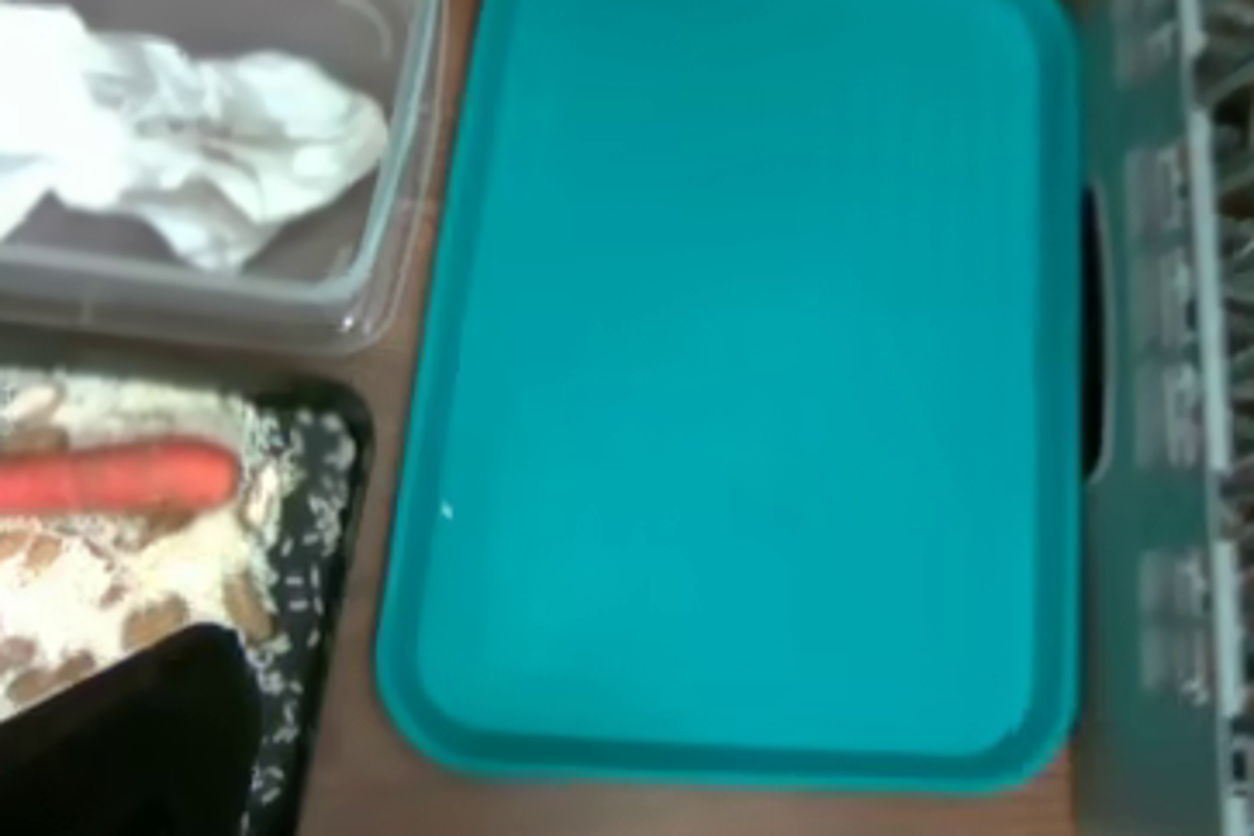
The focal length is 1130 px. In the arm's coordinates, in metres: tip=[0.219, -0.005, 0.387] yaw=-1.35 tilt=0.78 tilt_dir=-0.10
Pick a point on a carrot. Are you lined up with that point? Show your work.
Carrot: pixel (36, 485)
Going straight down, the gripper lands at: (501, 620)
Gap right in the picture: about -0.174 m
Gap up in the picture: about 0.047 m
Picture right, in the arm's axes = (cos(yaw), sin(yaw)) = (cos(-1.35), sin(-1.35)) = (0.219, -0.976)
Picture up, in the arm's axes = (-sin(yaw), cos(yaw)) = (0.976, 0.219)
Move = gap right * picture right + gap up * picture up = -0.174 * (0.219, -0.976) + 0.047 * (0.976, 0.219) = (0.008, 0.180) m
Goal = tip + move = (0.219, -0.005) + (0.008, 0.180) = (0.227, 0.175) m
Length of the move = sqrt(0.008^2 + 0.180^2) = 0.180 m
Lined up (within 0.02 m)? 0.180 >= 0.02, so no
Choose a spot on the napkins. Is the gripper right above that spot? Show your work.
Napkins: pixel (70, 119)
Going straight down, the gripper lands at: (501, 620)
Gap right in the picture: about -0.179 m
Gap up in the picture: about 0.186 m
Picture right, in the arm's axes = (cos(yaw), sin(yaw)) = (cos(-1.35), sin(-1.35)) = (0.219, -0.976)
Picture up, in the arm's axes = (-sin(yaw), cos(yaw)) = (0.976, 0.219)
Move = gap right * picture right + gap up * picture up = -0.179 * (0.219, -0.976) + 0.186 * (0.976, 0.219) = (0.142, 0.215) m
Goal = tip + move = (0.219, -0.005) + (0.142, 0.215) = (0.361, 0.210) m
Length of the move = sqrt(0.142^2 + 0.215^2) = 0.258 m
Lined up (within 0.02 m)? 0.258 >= 0.02, so no
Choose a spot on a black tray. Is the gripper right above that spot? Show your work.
Black tray: pixel (336, 571)
Going straight down, the gripper lands at: (501, 620)
Gap right in the picture: about -0.064 m
Gap up in the picture: about 0.019 m
Picture right, in the arm's axes = (cos(yaw), sin(yaw)) = (cos(-1.35), sin(-1.35)) = (0.219, -0.976)
Picture up, in the arm's axes = (-sin(yaw), cos(yaw)) = (0.976, 0.219)
Move = gap right * picture right + gap up * picture up = -0.064 * (0.219, -0.976) + 0.019 * (0.976, 0.219) = (0.005, 0.067) m
Goal = tip + move = (0.219, -0.005) + (0.005, 0.067) = (0.224, 0.062) m
Length of the move = sqrt(0.005^2 + 0.067^2) = 0.067 m
Lined up (within 0.02 m)? 0.067 >= 0.02, so no
